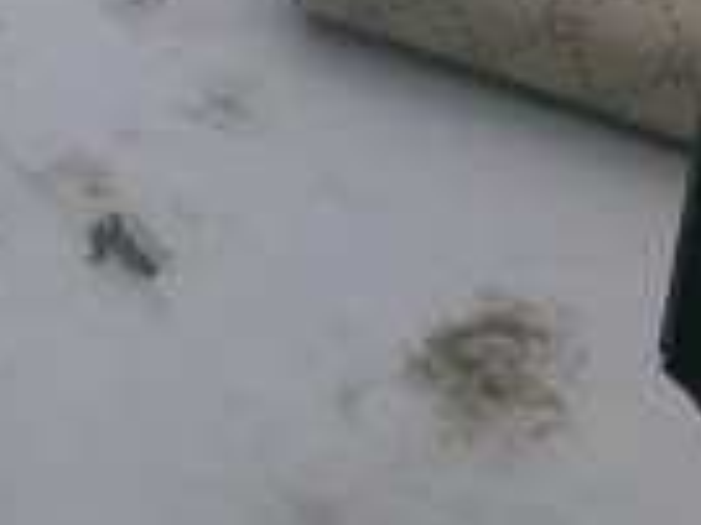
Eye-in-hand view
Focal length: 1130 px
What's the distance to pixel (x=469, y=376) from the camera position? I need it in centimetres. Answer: Approx. 19.6 centimetres
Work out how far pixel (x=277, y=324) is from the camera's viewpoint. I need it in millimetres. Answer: Approx. 195 millimetres
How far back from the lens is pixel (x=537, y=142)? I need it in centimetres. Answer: Approx. 23.8 centimetres
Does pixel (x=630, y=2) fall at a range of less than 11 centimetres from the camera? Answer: No
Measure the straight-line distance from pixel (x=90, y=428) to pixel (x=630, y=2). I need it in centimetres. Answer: Approx. 13.3 centimetres
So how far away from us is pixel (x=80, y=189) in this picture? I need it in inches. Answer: Approx. 8.1 inches
